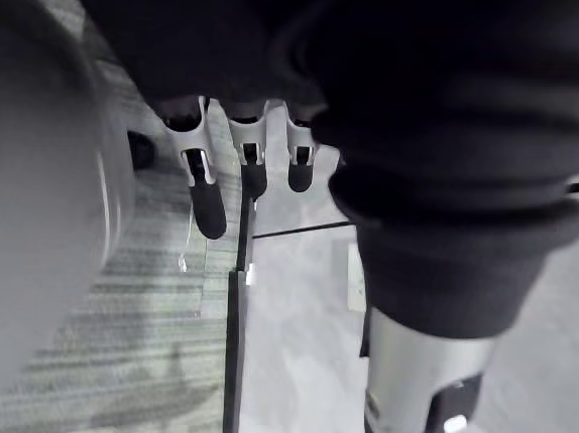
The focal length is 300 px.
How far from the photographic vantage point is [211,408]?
590 millimetres

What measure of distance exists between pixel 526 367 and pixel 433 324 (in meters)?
0.239

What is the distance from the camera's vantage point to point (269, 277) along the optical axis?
0.637m

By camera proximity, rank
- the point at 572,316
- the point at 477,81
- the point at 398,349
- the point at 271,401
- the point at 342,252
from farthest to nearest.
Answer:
the point at 271,401, the point at 342,252, the point at 572,316, the point at 398,349, the point at 477,81

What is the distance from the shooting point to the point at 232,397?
0.592 m

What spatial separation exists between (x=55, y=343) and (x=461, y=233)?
2.141 feet

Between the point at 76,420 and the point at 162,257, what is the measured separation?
0.302 m

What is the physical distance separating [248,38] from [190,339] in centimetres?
62.3

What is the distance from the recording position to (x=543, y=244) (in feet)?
0.200

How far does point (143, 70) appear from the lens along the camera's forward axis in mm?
84

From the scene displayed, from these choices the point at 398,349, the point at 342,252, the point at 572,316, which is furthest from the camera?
the point at 342,252

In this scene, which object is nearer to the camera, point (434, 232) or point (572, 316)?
point (434, 232)

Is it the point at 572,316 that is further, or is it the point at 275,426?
the point at 275,426

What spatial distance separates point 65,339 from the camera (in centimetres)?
52.0

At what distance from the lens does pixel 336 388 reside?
17.19 inches

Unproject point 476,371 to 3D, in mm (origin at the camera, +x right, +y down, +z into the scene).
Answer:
(50, 41, 81)

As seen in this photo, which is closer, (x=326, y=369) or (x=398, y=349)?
(x=398, y=349)

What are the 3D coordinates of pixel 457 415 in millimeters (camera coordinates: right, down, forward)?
(49, 58, 88)

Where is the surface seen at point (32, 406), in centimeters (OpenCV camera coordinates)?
(-41.1, 30.5, 48.8)

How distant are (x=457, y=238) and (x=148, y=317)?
0.623 metres

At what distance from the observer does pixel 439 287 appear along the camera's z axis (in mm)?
70

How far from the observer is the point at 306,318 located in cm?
52.8

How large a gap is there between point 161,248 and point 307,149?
509 mm
